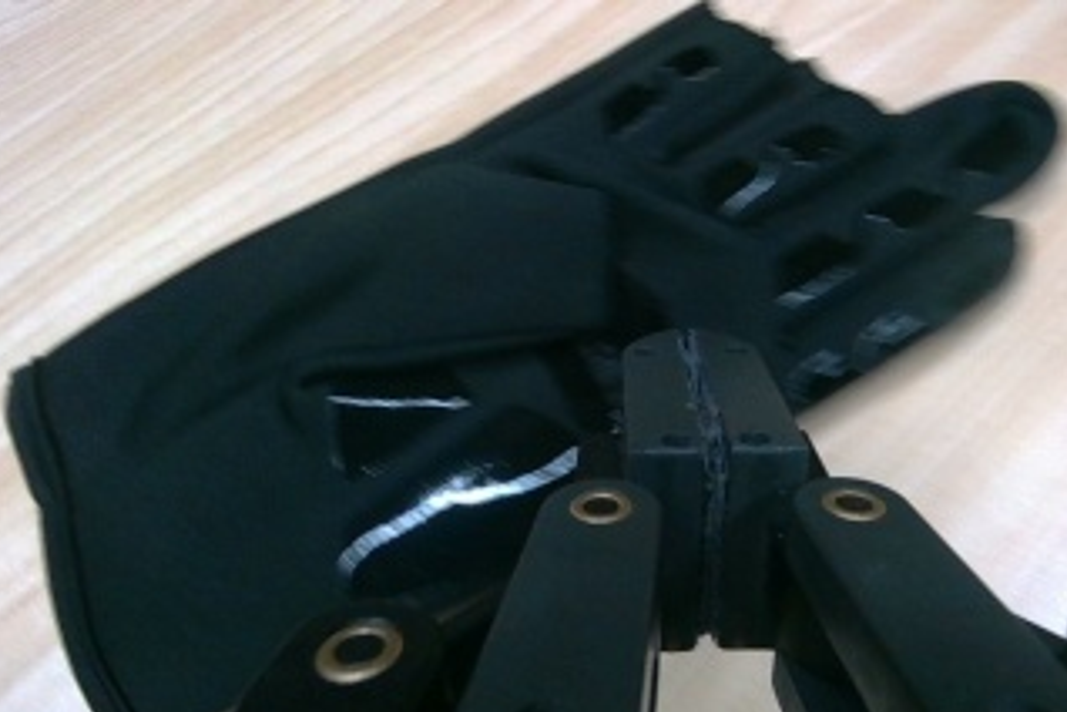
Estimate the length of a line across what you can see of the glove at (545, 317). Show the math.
Actual size ≈ 24.2 cm
Edge pixels: (49, 572), (1002, 84)
Apparent size = √((1002 − 49)² + (572 − 84)²) = 1071 px
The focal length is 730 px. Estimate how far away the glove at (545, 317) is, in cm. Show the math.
Depth = focal length × actual size ÷ apparent size = 730 × 24.2 ÷ 1071 = 16.5 cm
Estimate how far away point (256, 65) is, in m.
0.199
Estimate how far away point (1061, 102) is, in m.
0.175
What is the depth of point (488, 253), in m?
0.165
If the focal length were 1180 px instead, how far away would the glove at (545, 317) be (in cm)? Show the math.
Depth = focal length × actual size ÷ apparent size = 1180 × 24.2 ÷ 1071 = 26.7 cm
